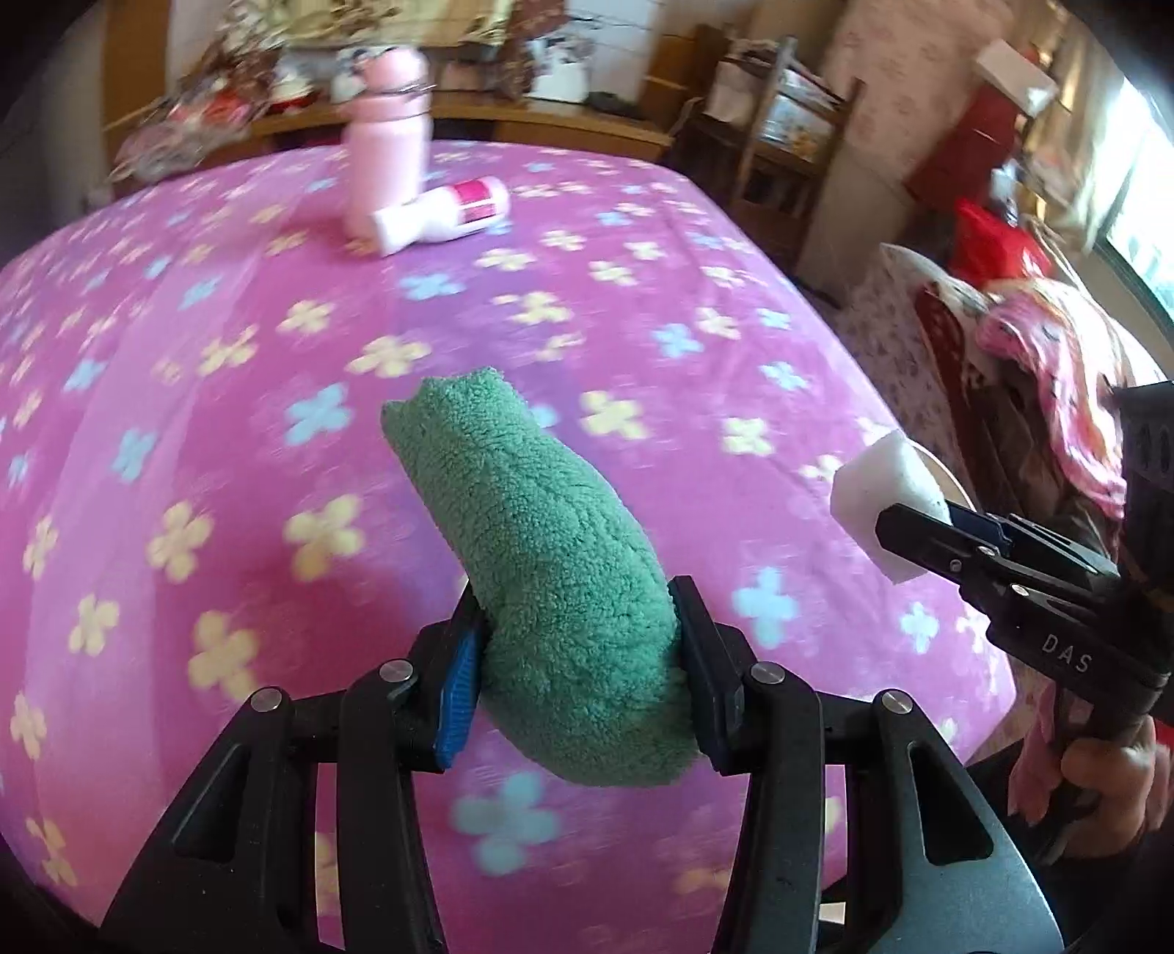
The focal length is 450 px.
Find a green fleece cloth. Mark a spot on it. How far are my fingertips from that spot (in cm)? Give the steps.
Where the fingertips would meet: pixel (580, 598), depth ≈ 13.1 cm
Green fleece cloth: pixel (585, 677), depth ≈ 8.5 cm
Ahead = object depth − fingertip depth = 8.5 − 13.1 = -4.6 cm
Right of the fingertips ≈ 0.1 cm
Down from the fingertips ≈ 0.5 cm
Straight-line distance = √(ahead² + right² + down²) = √((-4.6)² + 0.1² + 0.5²) = 4.6 cm
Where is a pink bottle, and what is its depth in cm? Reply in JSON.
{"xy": [389, 133], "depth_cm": 24.5}
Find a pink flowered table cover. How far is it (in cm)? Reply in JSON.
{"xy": [213, 525], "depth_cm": 16.1}
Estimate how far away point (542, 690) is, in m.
0.085
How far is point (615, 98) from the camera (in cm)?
119.4
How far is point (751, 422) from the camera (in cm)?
28.5
